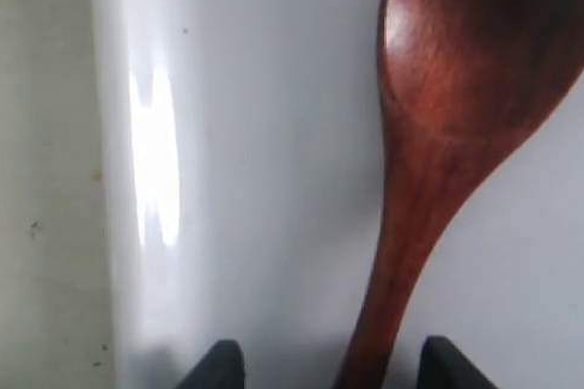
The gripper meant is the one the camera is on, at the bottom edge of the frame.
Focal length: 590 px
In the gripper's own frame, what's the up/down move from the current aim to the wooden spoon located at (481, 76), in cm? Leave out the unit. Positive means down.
-6.0
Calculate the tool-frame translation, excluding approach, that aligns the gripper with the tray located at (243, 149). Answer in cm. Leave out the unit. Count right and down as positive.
-2.0, -4.3
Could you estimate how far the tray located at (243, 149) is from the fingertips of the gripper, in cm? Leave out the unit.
5.6
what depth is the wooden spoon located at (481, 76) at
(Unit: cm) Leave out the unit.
11.8
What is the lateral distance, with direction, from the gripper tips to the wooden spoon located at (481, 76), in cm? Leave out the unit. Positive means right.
+3.0
